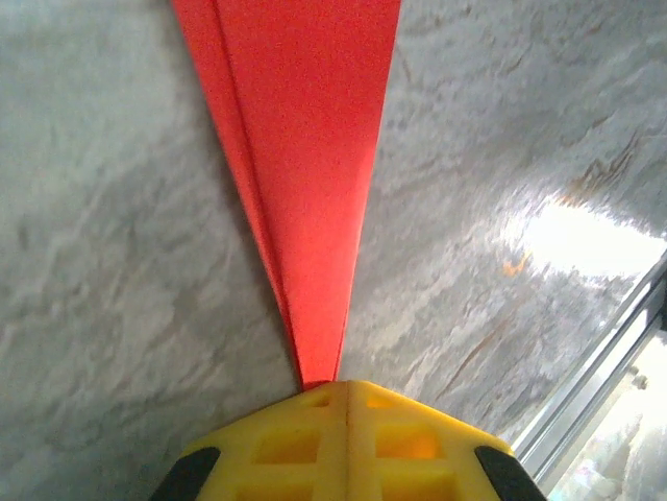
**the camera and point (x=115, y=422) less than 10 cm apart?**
Yes

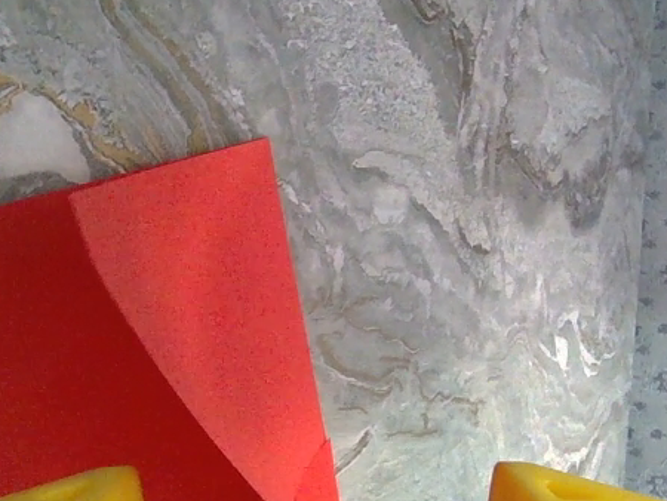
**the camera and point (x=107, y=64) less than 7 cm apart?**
No

